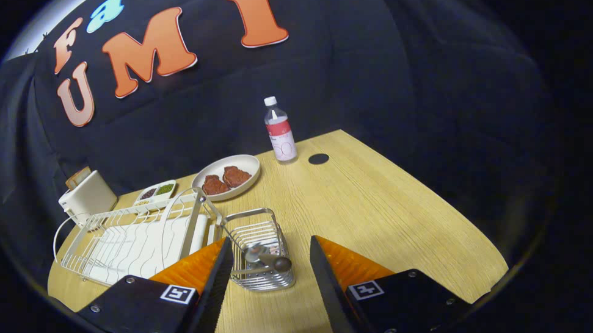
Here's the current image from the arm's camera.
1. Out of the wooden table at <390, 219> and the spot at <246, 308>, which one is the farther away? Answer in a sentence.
Comparing the spot at <246, 308> and the wooden table at <390, 219>, the more distant object is the wooden table at <390, 219>.
